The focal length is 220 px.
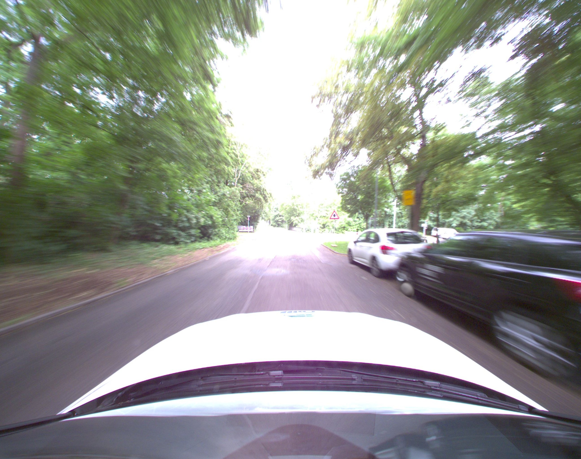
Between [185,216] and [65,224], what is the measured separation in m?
6.10

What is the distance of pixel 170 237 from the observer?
43.0ft

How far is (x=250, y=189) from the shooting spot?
91.3 feet

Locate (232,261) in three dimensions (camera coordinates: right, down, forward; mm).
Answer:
(-2825, 1480, 9850)

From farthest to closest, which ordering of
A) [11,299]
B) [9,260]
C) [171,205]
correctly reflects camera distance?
1. [171,205]
2. [9,260]
3. [11,299]

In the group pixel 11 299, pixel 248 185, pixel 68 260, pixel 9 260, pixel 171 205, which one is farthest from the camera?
pixel 248 185

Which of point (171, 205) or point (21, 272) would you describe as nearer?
point (21, 272)

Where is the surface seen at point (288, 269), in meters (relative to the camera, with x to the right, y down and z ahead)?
(-0.21, 1.47, 7.95)

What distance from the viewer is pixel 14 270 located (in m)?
5.11

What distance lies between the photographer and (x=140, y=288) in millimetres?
5599

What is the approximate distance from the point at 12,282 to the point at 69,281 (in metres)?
0.84

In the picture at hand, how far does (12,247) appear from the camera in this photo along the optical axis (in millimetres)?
6219

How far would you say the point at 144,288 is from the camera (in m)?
5.59

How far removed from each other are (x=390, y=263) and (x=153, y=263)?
8.24m

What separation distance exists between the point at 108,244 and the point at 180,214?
5555 millimetres

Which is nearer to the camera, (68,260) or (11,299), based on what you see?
(11,299)

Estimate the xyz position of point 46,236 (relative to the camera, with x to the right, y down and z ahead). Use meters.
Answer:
(-7.90, 0.25, 6.91)

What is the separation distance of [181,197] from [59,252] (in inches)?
270

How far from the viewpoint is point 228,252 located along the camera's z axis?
13.4 meters

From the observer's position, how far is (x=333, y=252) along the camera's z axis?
13232mm

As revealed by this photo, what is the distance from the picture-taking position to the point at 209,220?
15406 mm

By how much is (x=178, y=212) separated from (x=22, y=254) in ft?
24.9

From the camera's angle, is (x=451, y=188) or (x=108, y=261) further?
(x=451, y=188)
